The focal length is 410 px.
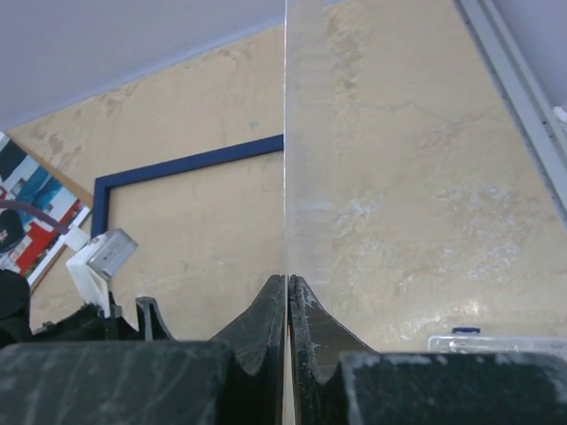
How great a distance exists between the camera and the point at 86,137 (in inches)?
28.80

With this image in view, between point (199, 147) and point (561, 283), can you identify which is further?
point (199, 147)

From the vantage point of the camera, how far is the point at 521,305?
1.481 ft

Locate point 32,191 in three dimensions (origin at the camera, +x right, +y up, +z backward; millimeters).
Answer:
(-433, 36, -719)

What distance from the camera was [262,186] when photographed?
596 mm

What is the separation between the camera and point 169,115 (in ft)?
2.27

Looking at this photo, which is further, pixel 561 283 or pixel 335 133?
pixel 335 133

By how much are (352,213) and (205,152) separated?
253 mm

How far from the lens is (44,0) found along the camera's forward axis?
0.60 m

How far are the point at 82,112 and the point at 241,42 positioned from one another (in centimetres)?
31.7

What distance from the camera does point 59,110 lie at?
0.78m

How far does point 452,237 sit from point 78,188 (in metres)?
0.58

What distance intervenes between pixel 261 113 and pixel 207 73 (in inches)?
5.39

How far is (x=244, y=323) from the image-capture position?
0.10 metres

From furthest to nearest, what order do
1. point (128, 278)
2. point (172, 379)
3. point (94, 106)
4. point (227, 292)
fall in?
point (94, 106) > point (128, 278) > point (227, 292) > point (172, 379)

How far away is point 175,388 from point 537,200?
1.801 ft

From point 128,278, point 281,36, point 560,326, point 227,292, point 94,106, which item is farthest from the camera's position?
point 94,106

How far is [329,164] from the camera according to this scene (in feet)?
1.89

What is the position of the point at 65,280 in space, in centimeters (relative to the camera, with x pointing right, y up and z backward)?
(-33.6, -10.6, -64.0)

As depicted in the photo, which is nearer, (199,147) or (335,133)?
(335,133)

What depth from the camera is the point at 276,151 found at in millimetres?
608

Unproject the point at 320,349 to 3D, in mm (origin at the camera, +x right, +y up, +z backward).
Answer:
(7, -26, -80)

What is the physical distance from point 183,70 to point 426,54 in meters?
0.40
